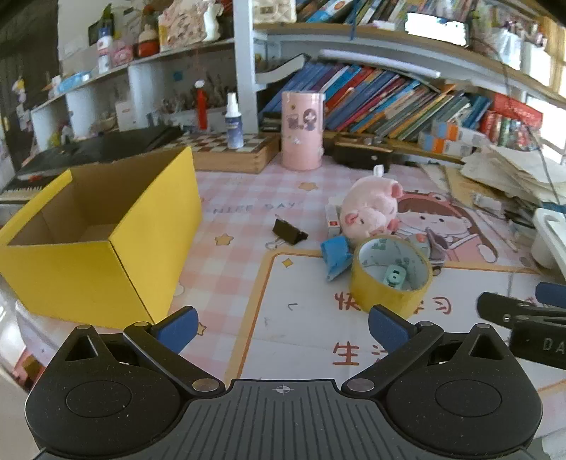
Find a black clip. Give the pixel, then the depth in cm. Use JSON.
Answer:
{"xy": [288, 231], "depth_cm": 33.8}

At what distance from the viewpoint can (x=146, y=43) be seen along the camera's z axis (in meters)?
0.52

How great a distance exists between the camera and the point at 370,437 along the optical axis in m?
0.04

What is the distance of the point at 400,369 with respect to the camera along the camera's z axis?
64 mm

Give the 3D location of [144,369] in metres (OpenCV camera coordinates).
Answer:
(-0.040, 0.036, 0.061)

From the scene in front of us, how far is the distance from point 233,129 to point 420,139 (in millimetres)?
466

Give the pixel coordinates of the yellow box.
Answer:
(102, 237)

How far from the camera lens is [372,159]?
51.9 cm

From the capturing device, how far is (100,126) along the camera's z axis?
0.80 metres

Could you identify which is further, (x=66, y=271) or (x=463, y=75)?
(x=463, y=75)

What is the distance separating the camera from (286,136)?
0.49 m

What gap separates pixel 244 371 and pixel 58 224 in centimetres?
34.4

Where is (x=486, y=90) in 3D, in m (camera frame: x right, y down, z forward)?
(0.600, -0.455, 0.508)

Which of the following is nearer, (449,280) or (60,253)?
(60,253)

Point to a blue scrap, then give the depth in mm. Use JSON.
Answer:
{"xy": [334, 252], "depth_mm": 293}

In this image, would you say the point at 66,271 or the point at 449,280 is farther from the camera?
the point at 449,280

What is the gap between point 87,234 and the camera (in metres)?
0.36

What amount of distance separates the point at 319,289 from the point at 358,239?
76 millimetres

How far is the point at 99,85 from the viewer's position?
789mm

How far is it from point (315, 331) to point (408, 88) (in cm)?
61.9
